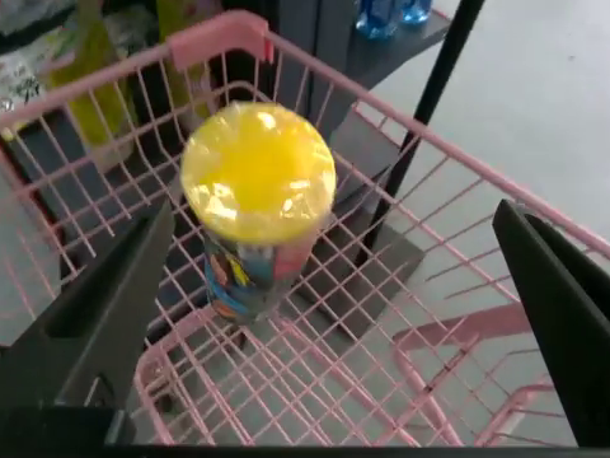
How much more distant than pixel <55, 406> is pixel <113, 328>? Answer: 2.0 cm.
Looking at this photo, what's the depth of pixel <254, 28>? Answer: 35.9 cm.
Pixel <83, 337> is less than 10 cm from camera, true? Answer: Yes.
